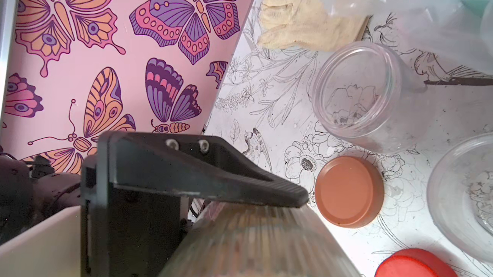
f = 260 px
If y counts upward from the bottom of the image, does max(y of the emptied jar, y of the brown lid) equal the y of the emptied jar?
yes
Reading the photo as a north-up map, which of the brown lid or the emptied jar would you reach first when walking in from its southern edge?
the brown lid
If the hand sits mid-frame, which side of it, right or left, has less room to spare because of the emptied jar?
right
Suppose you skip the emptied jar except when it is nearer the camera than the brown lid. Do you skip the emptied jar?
no
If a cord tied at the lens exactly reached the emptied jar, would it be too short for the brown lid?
yes
